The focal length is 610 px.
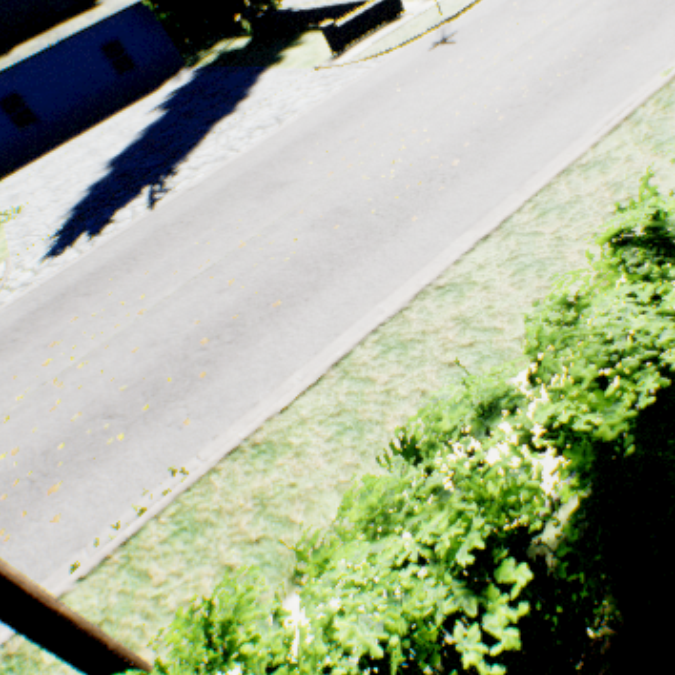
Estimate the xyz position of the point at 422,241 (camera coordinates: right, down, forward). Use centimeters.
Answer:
(119, -135, 825)

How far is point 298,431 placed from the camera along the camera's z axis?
6518 mm

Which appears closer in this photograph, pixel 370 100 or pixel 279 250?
pixel 279 250

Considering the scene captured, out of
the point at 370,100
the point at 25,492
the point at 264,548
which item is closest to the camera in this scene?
the point at 264,548

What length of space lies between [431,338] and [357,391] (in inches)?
38.0

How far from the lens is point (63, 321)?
466 inches

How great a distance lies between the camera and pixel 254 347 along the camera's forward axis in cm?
827

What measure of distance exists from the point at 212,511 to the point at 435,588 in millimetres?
3830

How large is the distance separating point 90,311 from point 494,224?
300 inches

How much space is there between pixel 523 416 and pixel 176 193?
12.9m

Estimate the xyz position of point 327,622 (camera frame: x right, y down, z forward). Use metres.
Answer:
(-0.02, 1.28, 3.04)

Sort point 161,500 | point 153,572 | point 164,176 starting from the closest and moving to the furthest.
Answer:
1. point 153,572
2. point 161,500
3. point 164,176

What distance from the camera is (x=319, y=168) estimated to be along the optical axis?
11902 millimetres

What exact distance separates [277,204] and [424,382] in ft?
21.1

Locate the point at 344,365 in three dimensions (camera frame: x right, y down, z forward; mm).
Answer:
(110, 274, 6939)

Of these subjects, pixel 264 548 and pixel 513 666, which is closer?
pixel 513 666

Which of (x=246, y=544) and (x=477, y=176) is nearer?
(x=246, y=544)

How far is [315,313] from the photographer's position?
8185 mm

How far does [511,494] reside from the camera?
2885 mm

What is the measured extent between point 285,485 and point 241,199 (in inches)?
309

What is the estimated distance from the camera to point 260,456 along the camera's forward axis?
257 inches

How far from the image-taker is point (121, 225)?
577 inches

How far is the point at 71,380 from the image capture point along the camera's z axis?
995cm
